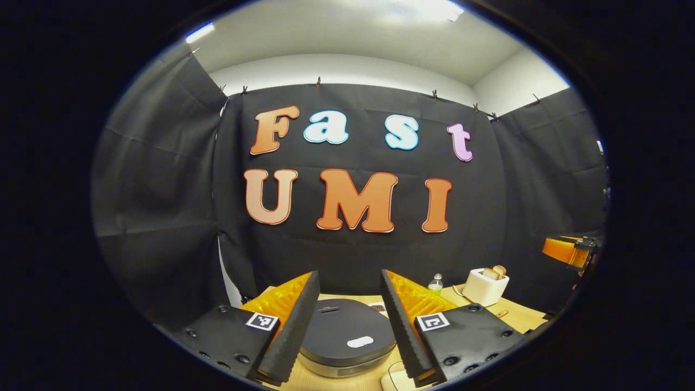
From the viewpoint of this photo, the point at (372, 175) is 79.7 cm away.
The segment joining the point at (424, 92) and the point at (357, 232) has a length of 110.6 cm.
The depth at the point at (291, 88) is 84.4 cm.
